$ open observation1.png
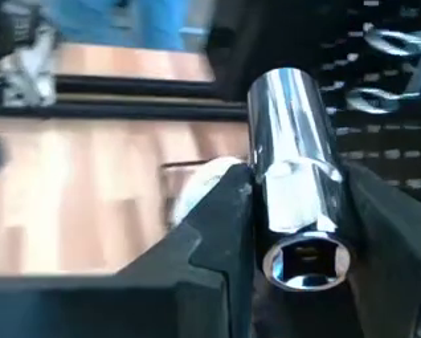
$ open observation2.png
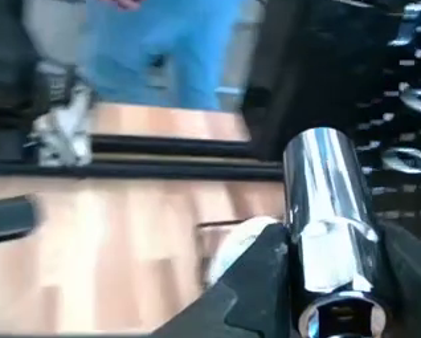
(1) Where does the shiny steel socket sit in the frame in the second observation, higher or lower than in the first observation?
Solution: Lower
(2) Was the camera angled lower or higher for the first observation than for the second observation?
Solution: Lower
